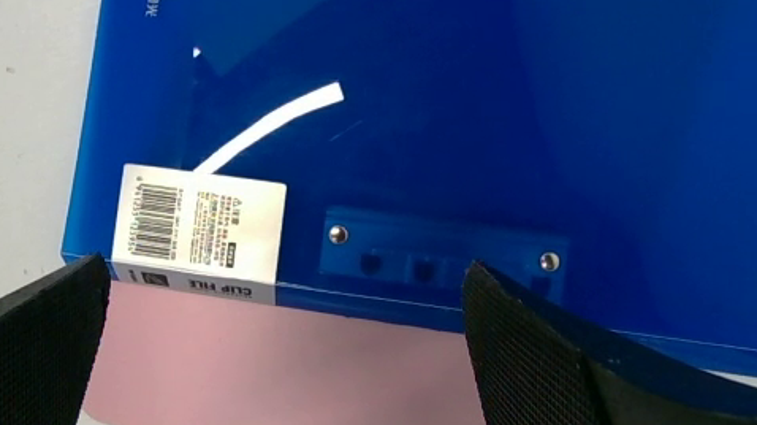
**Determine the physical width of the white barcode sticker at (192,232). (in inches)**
The white barcode sticker at (192,232): about 2.7 inches.

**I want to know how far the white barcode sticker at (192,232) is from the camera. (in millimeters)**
Around 259 millimeters.

